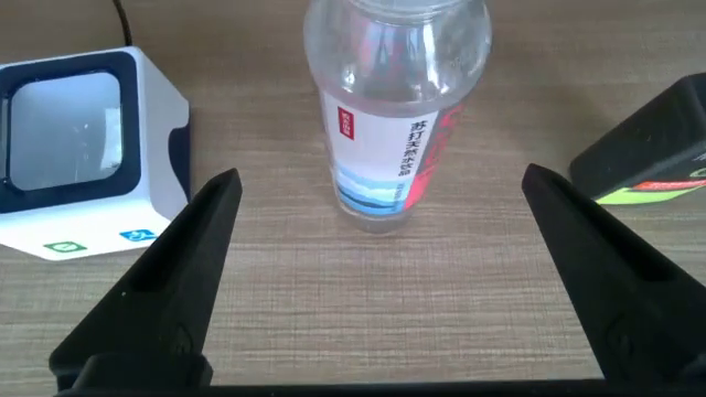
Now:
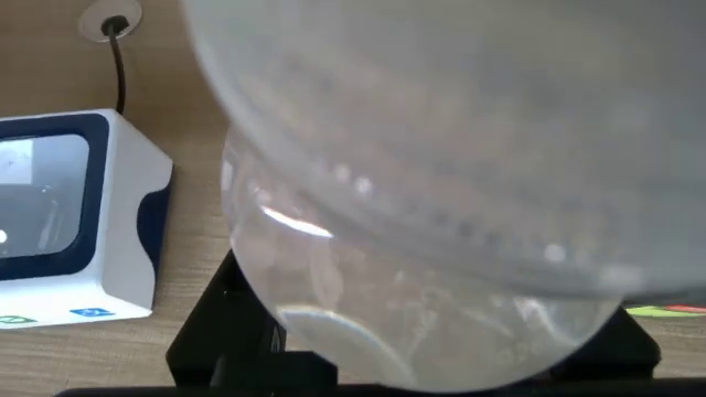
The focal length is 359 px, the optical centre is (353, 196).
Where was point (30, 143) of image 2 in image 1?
[63, 83]
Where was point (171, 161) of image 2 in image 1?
[187, 102]
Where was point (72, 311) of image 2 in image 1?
[121, 234]
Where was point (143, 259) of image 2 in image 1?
[178, 187]
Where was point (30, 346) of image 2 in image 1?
[82, 275]
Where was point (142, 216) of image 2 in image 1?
[172, 149]
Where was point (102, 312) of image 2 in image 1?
[147, 235]
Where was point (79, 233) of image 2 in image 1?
[123, 159]
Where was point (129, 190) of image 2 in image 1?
[159, 122]
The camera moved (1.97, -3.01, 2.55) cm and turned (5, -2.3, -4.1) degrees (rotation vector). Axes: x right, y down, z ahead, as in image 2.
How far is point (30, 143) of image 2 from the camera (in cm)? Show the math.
Same point in image 1: (63, 83)
Lens distortion: small
Corrected for the turn = (63, 83) rotated by (-5, 2.3, 4.1) degrees = (100, 101)
Shift in x = 100 − 30 = 70 px
Pixels from centre = 100 − 353 = -253 px
Depth = (focal length × move right − pixels from centre × move ahead) / shift = (359 × 1.97 − (-253) × 2.55) / 70 = (707.23 − (-645.15)) / 70 = 1352.38 / 70 = 19.3 cm
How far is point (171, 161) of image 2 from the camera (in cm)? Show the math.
Same point in image 1: (187, 102)
Lens distortion: small
Corrected for the turn = (187, 102) rotated by (-5, 2.3, 4.1) degrees = (213, 125)
Shift in x = 213 − 171 = 42 px
Pixels from centre = 213 − 353 = -140 px
Depth = (focal length × move right − pixels from centre × move ahead) / shift = (359 × 1.97 − (-140) × 2.55) / 42 = (707.23 − (-357)) / 42 = 1064.23 / 42 = 25.3 cm
